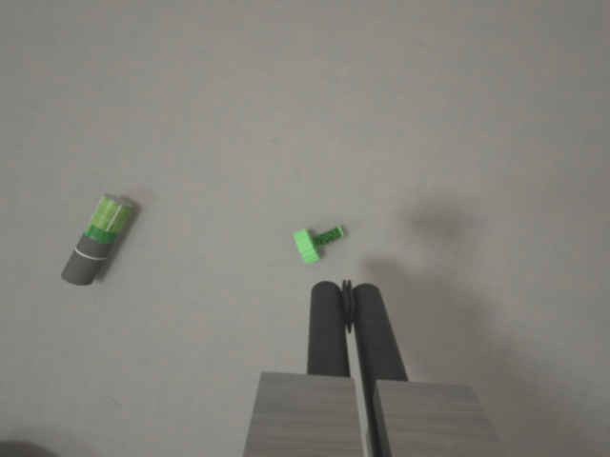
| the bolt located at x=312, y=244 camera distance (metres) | 0.201 |
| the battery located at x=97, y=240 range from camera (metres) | 0.214 |
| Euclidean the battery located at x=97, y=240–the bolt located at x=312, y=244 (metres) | 0.158 |
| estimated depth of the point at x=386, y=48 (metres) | 0.212 |
